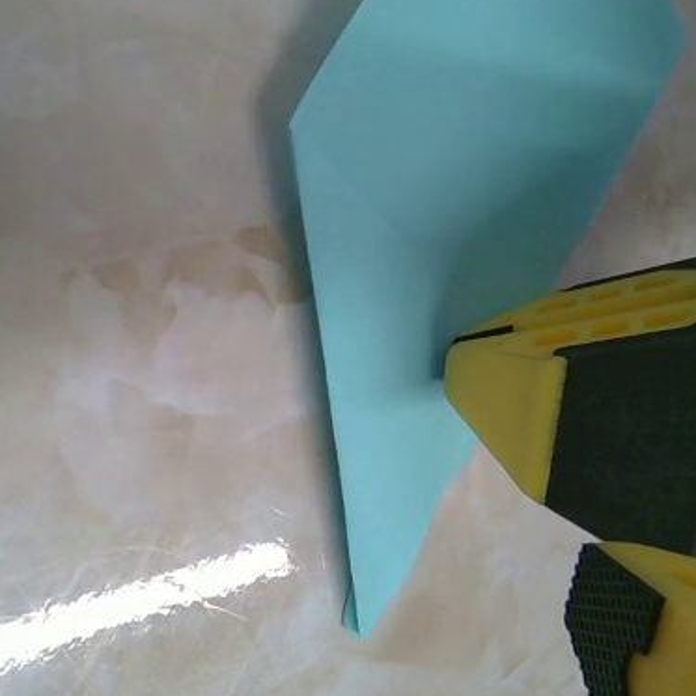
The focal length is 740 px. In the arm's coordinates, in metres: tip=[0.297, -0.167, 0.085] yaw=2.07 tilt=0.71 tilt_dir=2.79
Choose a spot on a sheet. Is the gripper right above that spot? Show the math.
Sheet: at (458, 170)
Going straight down, the gripper lands at: (57, 465)
Error right in the image ~ 0.105 m
Error up in the image ~ 0.071 m
Image right, in the arm's axes = (cos(yaw), sin(yaw)) = (cos(2.07), sin(2.07)) = (-0.479, 0.878)
Image up, in the arm's axes = (-sin(yaw), cos(yaw)) = (-0.878, -0.479)
Move = error right * image right + error up * image up = 0.105 * (-0.479, 0.878) + 0.071 * (-0.878, -0.479) = (-0.113, 0.058) m
Target = tip + move = (0.297, -0.167) + (-0.113, 0.058) = (0.184, -0.109) m
Distance to move = sqrt((-0.113)**2 + 0.058**2) = 0.127 m
Lined up (within 0.02 m)? 0.127 >= 0.02, so no
